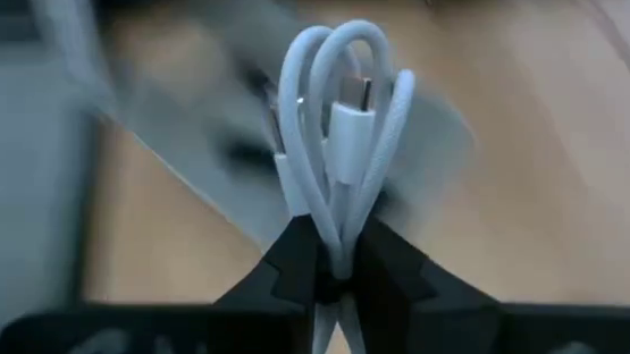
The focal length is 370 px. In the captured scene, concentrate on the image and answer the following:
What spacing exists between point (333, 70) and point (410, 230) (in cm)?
21.5

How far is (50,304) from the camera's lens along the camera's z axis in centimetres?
23.3

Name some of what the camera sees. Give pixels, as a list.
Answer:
- coiled white USB-C cable (344, 127)

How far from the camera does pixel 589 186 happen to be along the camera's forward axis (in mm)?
296

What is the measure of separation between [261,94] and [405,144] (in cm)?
12.6

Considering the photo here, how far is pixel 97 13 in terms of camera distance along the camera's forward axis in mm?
340

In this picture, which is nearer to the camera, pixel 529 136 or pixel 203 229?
pixel 203 229

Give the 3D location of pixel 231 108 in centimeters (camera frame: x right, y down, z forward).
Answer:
(-7.0, -5.7, 30.0)

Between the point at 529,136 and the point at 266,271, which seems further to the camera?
the point at 529,136

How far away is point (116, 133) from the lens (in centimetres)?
29.4

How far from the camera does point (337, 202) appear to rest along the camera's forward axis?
0.088 meters

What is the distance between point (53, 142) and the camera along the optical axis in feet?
0.935

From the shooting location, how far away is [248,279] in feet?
0.225

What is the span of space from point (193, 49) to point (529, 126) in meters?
0.299

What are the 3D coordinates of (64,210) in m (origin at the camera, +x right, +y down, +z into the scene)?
(-0.185, 0.025, 0.262)

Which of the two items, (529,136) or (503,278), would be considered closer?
(503,278)

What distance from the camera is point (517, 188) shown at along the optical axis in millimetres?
292

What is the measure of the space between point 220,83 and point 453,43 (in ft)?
0.724
